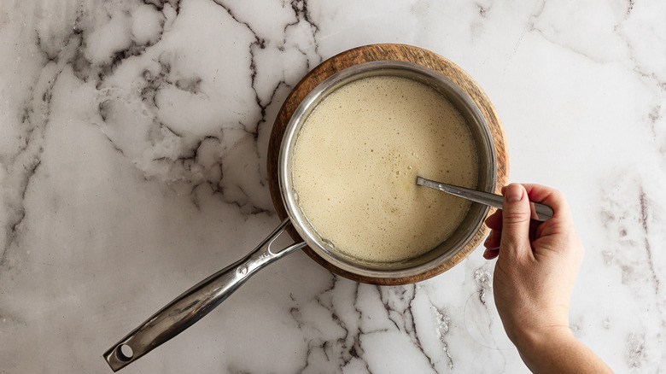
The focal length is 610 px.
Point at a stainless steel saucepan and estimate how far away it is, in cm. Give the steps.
Pixel: (309, 235)
Edge pixels: (111, 365), (476, 108)
Size in the image = sqrt((476 - 111)^2 + (365 - 108)^2) = 446 px
Real size ≈ 37.5 cm
Distance from the camera = focal length * real size / size in the image = 610 * 37.5 / 446 = 51.3 cm
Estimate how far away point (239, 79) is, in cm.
61.2
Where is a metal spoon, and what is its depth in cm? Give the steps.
Pixel: (483, 197)
Edge pixels: (417, 180), (552, 214)
Size in the image = sqrt((552 - 417)^2 + (214 - 180)^2) = 139 px
Real size ≈ 11.2 cm
Distance from the camera = focal length * real size / size in the image = 610 * 11.2 / 139 = 49.2 cm
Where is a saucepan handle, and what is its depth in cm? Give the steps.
Pixel: (195, 303)
Edge pixels: (109, 365), (289, 223)
Size in the image = sqrt((289 - 109)^2 + (365 - 223)^2) = 229 px
Real size ≈ 18.7 cm
Distance from the camera = focal length * real size / size in the image = 610 * 18.7 / 229 = 49.8 cm
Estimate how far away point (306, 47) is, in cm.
61.2
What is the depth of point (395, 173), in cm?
52.6
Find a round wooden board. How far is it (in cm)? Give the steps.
Pixel: (382, 55)
Edge pixels: (267, 161), (496, 112)
Size in the image = sqrt((496 - 267)^2 + (161 - 112)^2) = 234 px
Real size ≈ 21.7 cm
Distance from the camera = focal length * real size / size in the image = 610 * 21.7 / 234 = 56.6 cm
